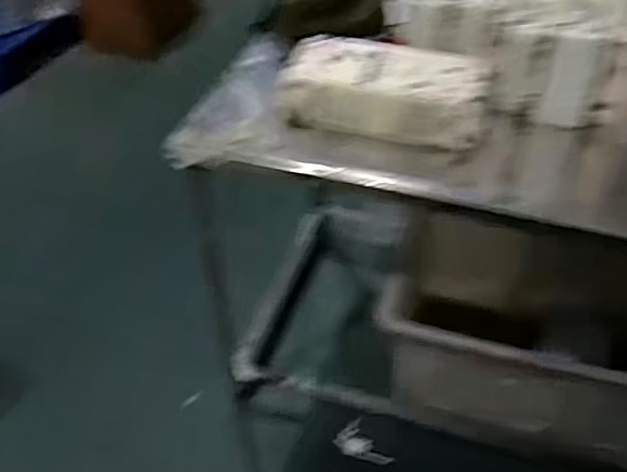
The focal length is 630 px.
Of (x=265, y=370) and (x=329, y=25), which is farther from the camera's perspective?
(x=265, y=370)

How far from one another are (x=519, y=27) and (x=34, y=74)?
208.2cm

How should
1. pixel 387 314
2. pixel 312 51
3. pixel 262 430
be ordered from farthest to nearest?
pixel 262 430 → pixel 387 314 → pixel 312 51

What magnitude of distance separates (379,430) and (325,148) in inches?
34.89

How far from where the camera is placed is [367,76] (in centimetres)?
101.2

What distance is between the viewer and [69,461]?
1612mm

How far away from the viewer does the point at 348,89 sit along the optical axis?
1009 mm

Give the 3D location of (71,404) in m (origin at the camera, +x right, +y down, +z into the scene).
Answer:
(-0.638, 0.444, 1.660)

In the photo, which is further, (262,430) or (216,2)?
(216,2)

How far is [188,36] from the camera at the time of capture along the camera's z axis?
2.745m

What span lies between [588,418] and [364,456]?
0.548 metres

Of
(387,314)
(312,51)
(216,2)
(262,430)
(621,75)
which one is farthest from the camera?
(216,2)

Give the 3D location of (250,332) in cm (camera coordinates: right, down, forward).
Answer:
(-16.6, 25.4, 165.2)

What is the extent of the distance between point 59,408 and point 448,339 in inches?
40.28

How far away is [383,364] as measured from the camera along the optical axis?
5.320 feet

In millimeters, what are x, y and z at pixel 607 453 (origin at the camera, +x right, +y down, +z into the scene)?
(697, 515, 1491)

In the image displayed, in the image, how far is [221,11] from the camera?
272.8cm

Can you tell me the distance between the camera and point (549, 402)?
5.068 feet

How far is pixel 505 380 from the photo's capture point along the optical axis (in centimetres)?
157.5

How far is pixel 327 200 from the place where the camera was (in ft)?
6.425

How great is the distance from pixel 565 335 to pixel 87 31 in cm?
222.2

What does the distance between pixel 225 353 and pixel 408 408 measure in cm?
49.1

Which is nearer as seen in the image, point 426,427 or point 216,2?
point 426,427
